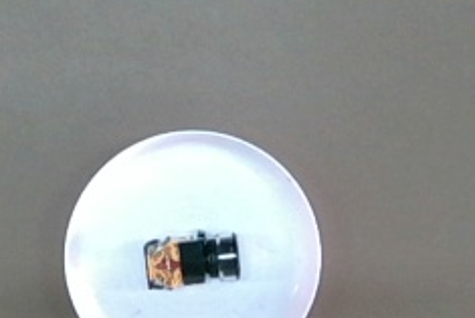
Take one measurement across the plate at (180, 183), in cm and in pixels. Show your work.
Physical span ≈ 18.5 cm
Edge pixels: (65, 258), (320, 258)
Span in the image = 320 − 65 = 255 px
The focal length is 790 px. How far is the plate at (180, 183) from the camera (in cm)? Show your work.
Depth = focal length × physical span / span in the image = 790 × 18.5 / 255 = 57.3 cm
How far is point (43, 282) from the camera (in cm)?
58.5
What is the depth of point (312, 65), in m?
0.56
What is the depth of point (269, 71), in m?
0.56
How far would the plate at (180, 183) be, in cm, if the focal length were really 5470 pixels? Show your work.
Depth = focal length × physical span / span in the image = 5470 × 18.5 / 255 = 396.8 cm
